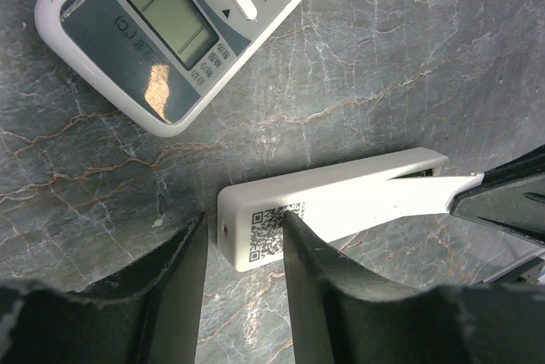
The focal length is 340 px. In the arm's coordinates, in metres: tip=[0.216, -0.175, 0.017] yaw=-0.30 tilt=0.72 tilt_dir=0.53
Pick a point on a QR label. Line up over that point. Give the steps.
QR label: at (266, 219)
Going straight down, the gripper lands at: (244, 220)
Gap right in the image ≈ 0.007 m
Gap up in the image ≈ 0.002 m
Image right, in the arm's axes = (cos(yaw), sin(yaw)) = (cos(-0.30), sin(-0.30)) = (0.955, -0.296)
Image up, in the arm's axes = (-sin(yaw), cos(yaw)) = (0.296, 0.955)
Move = gap right × image right + gap up × image up = 0.007 × (0.955, -0.296) + 0.002 × (0.296, 0.955) = (0.007, 0.000) m
Target = tip + move = (0.216, -0.175) + (0.007, 0.000) = (0.223, -0.175) m
Distance to move = √(0.007² + 0.000²) = 0.007 m
Lined up already (within 0.02 m)? 0.007 < 0.02, so yes
